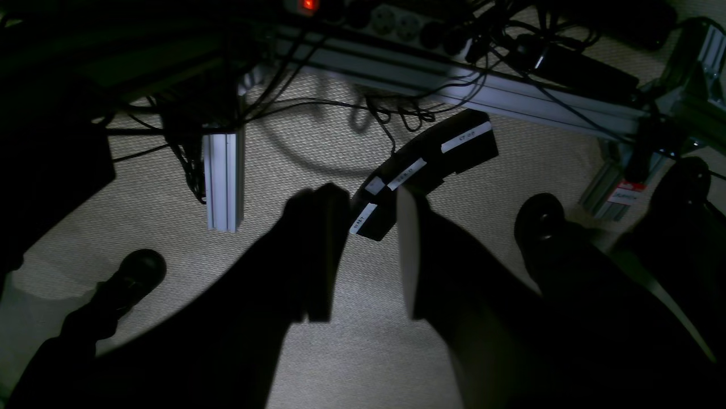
Point (x=600, y=229) is how far from point (x=125, y=279)? Answer in cm. Number only.
Answer:
121.4
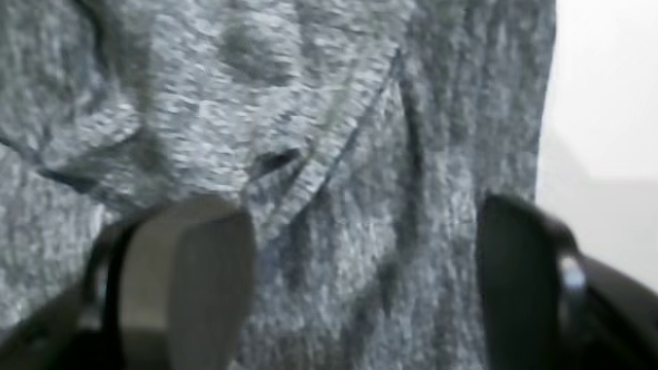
Point (x=561, y=106) is how far from point (x=655, y=268)? Answer in cm. Number only.
Answer:
5.5
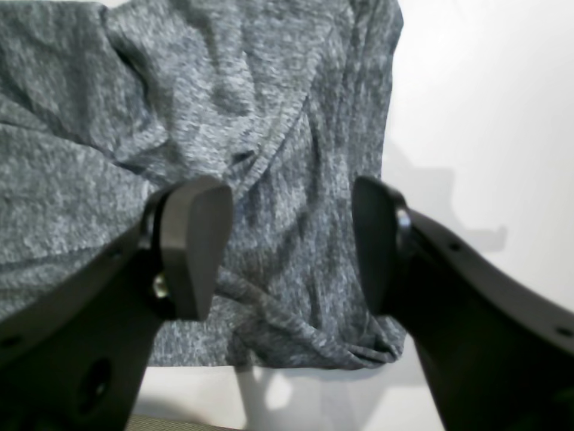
The T-shirt at (x=17, y=150) is how far from point (x=238, y=155)? Answer in cm. Number only.
Answer:
11.5
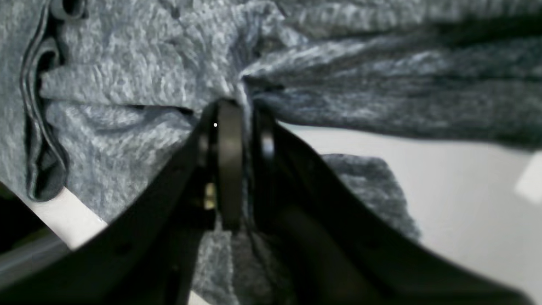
Point (x=138, y=215) is how far from point (x=56, y=288)? Answer in cm. Number only.
Answer:
2.1
